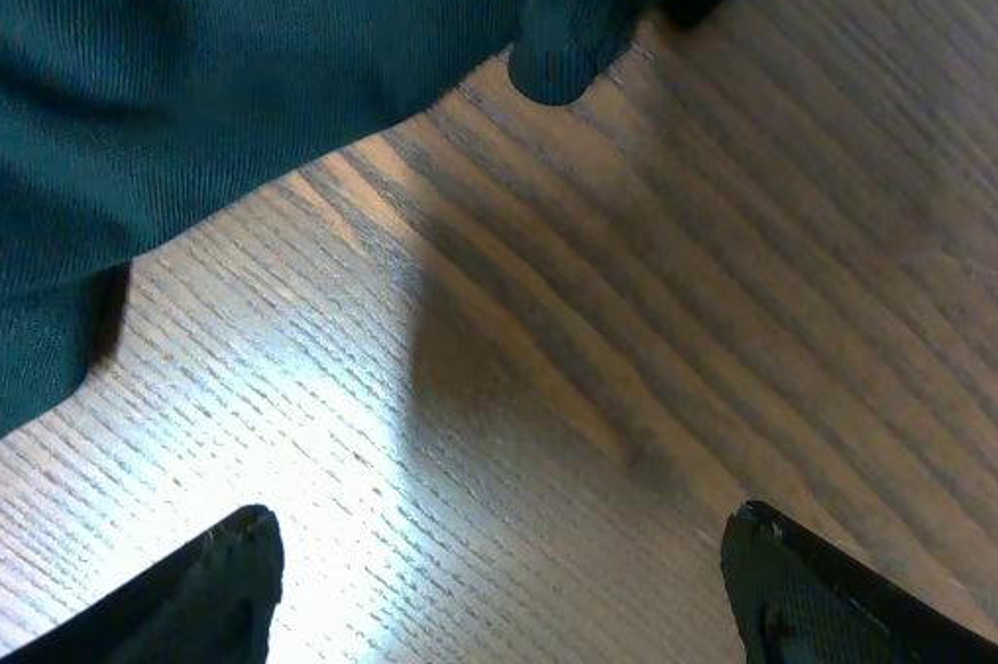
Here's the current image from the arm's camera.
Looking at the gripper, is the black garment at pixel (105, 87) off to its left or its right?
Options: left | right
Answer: left
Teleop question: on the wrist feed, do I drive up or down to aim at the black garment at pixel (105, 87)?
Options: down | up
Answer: up
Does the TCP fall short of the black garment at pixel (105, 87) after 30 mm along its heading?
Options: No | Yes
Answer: Yes
